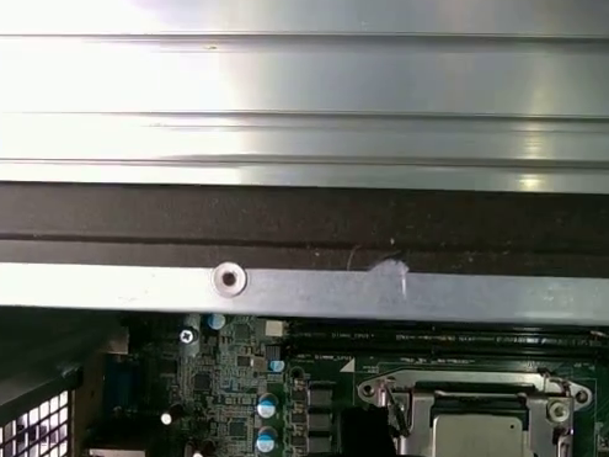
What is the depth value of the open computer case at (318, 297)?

Approximately 70 mm.

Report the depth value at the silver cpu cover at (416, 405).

208 mm, roughly.

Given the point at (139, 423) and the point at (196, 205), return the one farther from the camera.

The point at (139, 423), it's more distant.

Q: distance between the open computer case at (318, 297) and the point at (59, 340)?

The distance is about 98 mm.

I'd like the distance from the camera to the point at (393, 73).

Somewhere near 244 mm.

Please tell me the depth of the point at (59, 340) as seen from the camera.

Its depth is about 135 mm.

